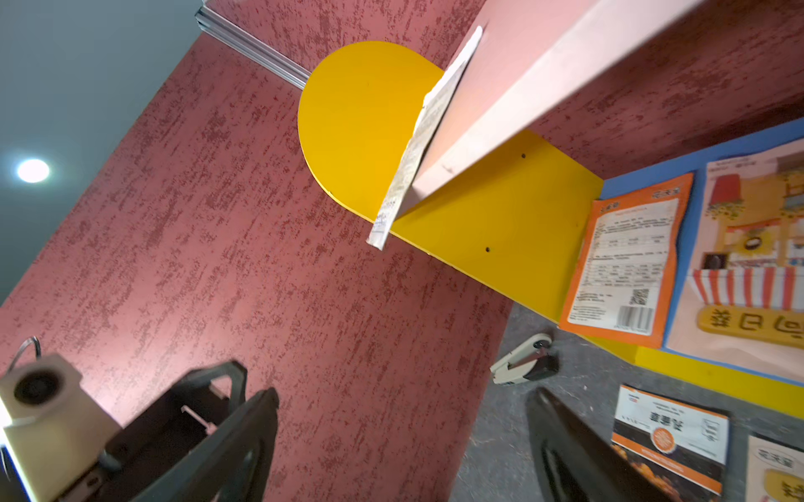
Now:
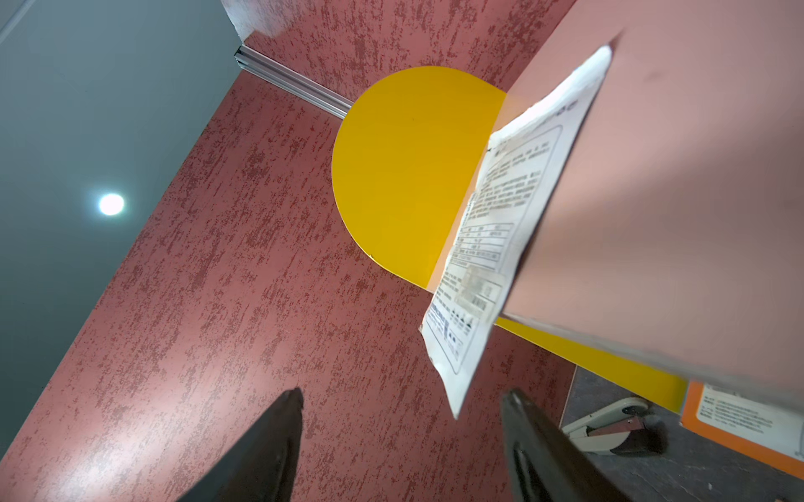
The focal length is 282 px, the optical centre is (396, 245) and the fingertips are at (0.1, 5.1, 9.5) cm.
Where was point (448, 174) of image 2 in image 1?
[395, 131]
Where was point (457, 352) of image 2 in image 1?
[385, 223]
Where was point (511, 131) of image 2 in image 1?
[438, 90]
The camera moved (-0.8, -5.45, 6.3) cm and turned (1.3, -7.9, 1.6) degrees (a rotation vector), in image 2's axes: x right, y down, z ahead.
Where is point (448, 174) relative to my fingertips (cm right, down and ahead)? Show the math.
In image 1: (395, 131)
Lens distortion: small, but non-square pixels can throw off triangulation
Estimated depth ≈ 26.5 cm
Right of the camera ≈ 4.9 cm
Down from the camera ≈ -6.2 cm
From the fingertips = (right, down, depth) − fingertips = (4.9, -6.2, 26.5) − (0.1, 5.1, 9.5) = (4.8, -11.3, 17.0) cm
Between the fingers? no
